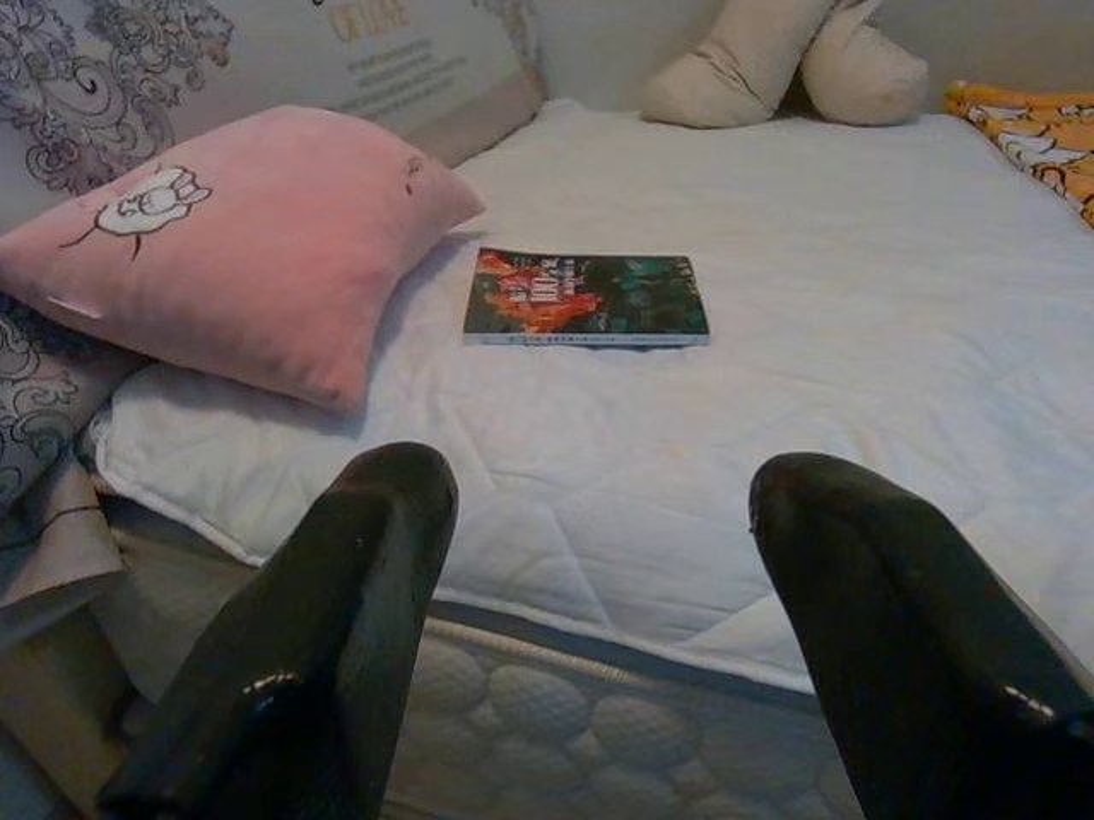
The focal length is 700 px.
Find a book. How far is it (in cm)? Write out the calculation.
Pixel: (594, 299)
Edges: (470, 294), (701, 304)
Apparent span = √((701 - 470)² + (304 - 294)²) = 231 px
Real span ≈ 19.4 cm
Depth = focal length · real span / apparent span = 700 · 19.4 / 231 = 58.8 cm
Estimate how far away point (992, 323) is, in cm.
58.4
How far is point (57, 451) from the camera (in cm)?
47.9
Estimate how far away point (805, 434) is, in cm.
46.2
